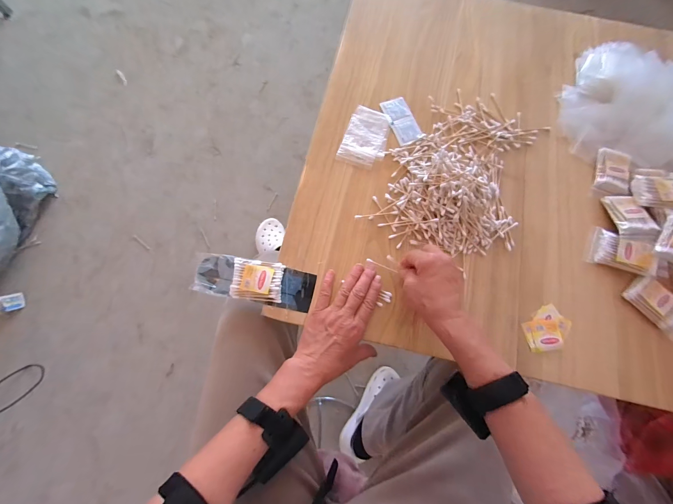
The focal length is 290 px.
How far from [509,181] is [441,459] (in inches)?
17.91

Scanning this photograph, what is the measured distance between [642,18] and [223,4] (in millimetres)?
1960

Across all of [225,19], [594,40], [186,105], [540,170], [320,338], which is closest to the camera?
[320,338]

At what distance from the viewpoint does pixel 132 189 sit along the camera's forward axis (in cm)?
101.3

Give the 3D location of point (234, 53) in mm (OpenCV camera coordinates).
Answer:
(-426, -825, 1197)

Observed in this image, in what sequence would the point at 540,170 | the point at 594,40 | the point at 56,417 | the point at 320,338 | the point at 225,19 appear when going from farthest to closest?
the point at 225,19
the point at 56,417
the point at 594,40
the point at 540,170
the point at 320,338

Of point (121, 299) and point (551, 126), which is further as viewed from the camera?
point (121, 299)

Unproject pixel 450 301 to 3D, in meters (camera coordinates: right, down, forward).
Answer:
(0.134, 0.058, 0.339)

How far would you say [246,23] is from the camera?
126.0cm

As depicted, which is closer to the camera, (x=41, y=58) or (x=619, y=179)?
(x=619, y=179)

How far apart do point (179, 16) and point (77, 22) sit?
1.281 ft

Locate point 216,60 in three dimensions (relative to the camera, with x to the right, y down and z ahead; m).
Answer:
(-0.489, -0.783, 1.177)

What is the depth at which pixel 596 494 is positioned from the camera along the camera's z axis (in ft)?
0.79

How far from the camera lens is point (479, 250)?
467 millimetres

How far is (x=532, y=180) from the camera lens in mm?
512

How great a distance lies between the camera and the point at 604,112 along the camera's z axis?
0.54 metres

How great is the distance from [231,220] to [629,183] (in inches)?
39.78

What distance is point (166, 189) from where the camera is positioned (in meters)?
1.01

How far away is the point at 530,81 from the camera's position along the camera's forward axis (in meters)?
0.57

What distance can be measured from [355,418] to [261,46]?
145.9cm

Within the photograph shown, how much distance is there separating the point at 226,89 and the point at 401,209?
103.1cm

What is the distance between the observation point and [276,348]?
430mm

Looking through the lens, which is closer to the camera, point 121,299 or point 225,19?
point 121,299
